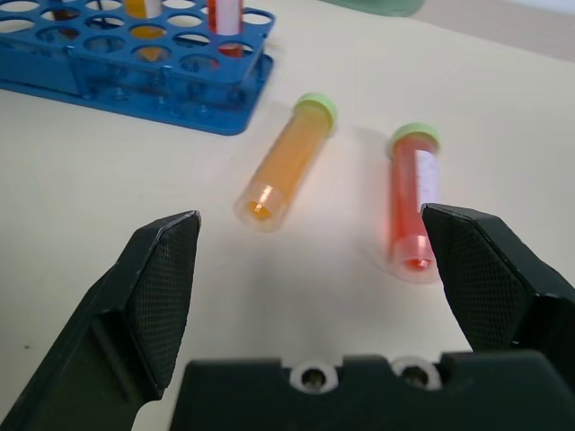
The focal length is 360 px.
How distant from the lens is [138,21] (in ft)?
0.911

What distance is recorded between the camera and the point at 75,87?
0.262 m

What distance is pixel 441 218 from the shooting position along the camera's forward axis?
92 millimetres

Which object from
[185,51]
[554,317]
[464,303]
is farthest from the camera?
[185,51]

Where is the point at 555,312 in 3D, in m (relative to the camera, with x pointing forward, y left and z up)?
(0.060, -0.047, -0.017)

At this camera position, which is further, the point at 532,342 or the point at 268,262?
the point at 268,262

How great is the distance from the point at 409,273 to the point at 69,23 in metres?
0.297

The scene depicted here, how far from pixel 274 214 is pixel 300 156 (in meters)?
0.048

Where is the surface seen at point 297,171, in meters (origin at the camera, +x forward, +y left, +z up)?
(0.223, -0.009, 0.026)

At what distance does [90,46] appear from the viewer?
25.2 centimetres

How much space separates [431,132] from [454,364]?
22.3 centimetres

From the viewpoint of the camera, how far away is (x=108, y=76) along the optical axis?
273 mm

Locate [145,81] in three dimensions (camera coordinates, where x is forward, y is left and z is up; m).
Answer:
(0.286, 0.111, 0.107)

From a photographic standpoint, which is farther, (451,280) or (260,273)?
(260,273)

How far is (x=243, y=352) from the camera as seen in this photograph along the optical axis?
16.4cm

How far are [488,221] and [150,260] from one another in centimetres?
7.3

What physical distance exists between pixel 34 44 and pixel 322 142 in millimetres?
209

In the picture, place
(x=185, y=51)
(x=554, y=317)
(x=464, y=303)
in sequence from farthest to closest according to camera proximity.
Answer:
(x=185, y=51) > (x=464, y=303) > (x=554, y=317)

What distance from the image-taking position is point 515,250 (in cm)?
6.9

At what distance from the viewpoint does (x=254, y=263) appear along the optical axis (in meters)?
0.196

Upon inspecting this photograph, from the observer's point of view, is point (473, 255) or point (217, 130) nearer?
point (473, 255)

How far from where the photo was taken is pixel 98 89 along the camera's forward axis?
270 mm

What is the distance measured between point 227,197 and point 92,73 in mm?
145
